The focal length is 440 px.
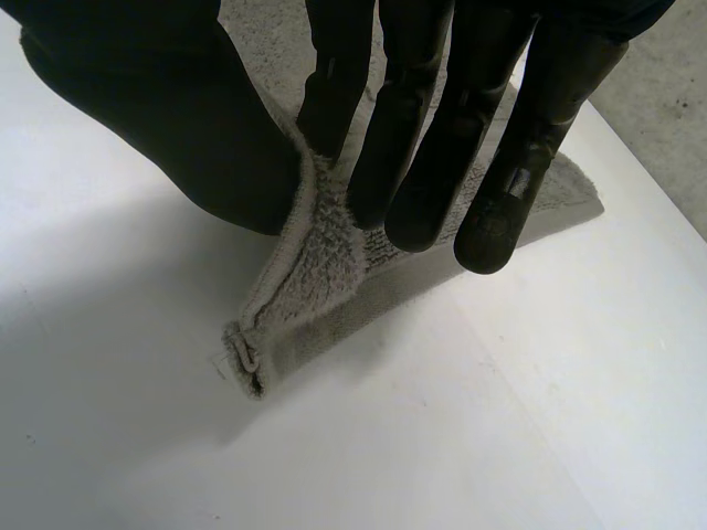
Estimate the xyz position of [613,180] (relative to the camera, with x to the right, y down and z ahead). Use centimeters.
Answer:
(31.0, -9.5, 50.8)

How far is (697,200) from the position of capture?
570 millimetres

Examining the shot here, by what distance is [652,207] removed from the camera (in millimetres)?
533

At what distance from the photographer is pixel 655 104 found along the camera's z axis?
57.4 centimetres

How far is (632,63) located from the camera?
22.87 inches

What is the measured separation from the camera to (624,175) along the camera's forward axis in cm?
54.2

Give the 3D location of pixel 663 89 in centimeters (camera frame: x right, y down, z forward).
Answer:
(41.1, -22.5, 56.5)

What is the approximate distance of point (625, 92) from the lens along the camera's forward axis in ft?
1.948

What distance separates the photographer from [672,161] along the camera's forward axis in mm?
578

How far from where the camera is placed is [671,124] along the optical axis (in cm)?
56.9

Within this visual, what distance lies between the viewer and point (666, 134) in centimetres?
57.5
